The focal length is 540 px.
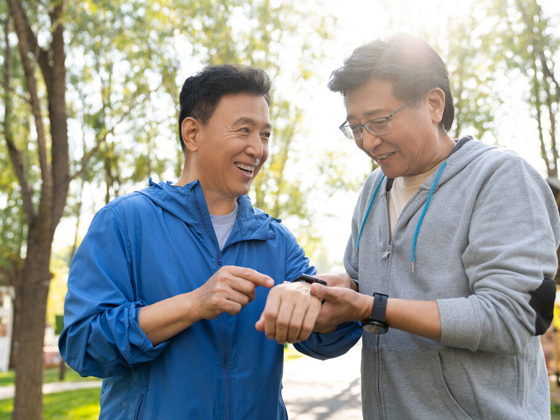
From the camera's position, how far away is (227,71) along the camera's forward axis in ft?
8.83

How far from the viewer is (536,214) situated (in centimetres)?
198

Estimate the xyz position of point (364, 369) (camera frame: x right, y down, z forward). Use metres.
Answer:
(0.38, 0.72, 2.44)

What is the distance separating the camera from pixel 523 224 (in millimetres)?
1966

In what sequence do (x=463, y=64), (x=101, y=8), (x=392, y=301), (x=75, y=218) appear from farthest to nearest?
(x=75, y=218) → (x=463, y=64) → (x=101, y=8) → (x=392, y=301)

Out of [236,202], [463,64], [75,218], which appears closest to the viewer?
[236,202]

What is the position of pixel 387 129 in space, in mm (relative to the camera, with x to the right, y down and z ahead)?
(476, -356, 2390)

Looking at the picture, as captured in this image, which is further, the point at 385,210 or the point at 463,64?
the point at 463,64

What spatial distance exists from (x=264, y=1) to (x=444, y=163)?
11.6 meters

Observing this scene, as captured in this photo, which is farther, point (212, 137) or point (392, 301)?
point (212, 137)

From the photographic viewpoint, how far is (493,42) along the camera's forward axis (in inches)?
461

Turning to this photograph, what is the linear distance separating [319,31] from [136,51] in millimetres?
4195

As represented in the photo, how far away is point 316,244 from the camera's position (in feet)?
66.5

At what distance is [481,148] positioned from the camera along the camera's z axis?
2.33 meters

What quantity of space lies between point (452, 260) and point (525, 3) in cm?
994

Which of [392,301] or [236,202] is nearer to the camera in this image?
[392,301]

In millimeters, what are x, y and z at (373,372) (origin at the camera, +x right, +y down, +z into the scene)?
(410, 714, 2370)

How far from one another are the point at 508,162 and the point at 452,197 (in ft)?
0.85

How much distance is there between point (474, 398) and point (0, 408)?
13.5m

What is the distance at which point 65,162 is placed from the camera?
7.81 metres

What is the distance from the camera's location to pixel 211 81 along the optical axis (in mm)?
2697

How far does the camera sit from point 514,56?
1177 cm

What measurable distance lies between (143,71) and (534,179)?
11246 mm
